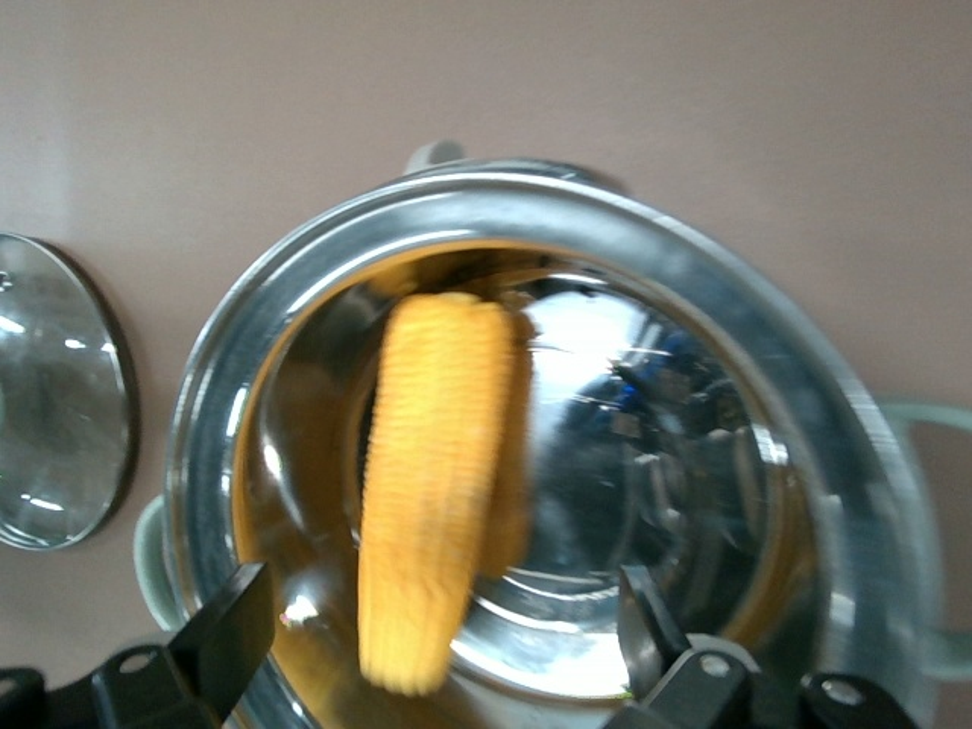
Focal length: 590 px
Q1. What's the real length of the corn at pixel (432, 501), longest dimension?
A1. Around 15.6 cm.

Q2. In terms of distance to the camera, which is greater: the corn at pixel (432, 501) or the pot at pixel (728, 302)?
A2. The corn.

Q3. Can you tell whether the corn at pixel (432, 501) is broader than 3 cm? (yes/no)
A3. Yes.

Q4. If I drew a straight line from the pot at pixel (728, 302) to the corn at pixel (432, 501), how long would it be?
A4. Around 12.4 cm.

